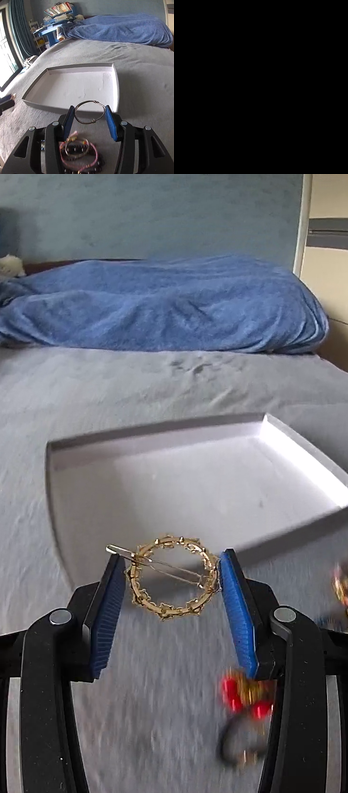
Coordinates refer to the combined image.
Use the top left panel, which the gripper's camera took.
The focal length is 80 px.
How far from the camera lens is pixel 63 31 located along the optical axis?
2.692 feet

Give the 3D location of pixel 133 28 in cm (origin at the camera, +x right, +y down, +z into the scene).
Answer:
(48.0, -62.0, 60.6)

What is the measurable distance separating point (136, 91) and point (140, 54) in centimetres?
34.1

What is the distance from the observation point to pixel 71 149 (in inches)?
4.95

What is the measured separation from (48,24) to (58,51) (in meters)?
1.421

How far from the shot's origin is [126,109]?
0.179m

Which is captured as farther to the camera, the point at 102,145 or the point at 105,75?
the point at 105,75

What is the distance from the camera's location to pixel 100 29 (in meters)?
0.734

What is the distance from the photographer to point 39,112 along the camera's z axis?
212 mm

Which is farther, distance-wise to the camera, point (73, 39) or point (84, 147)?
point (73, 39)

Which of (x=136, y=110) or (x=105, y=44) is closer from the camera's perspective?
(x=136, y=110)

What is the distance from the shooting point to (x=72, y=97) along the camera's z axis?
0.234m

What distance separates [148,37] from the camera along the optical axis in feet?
1.689

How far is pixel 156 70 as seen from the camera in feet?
0.876

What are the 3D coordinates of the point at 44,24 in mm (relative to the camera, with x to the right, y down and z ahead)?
(-981, -1440, 1293)

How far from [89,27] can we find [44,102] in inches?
36.84

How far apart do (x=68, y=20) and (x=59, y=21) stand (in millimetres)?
146
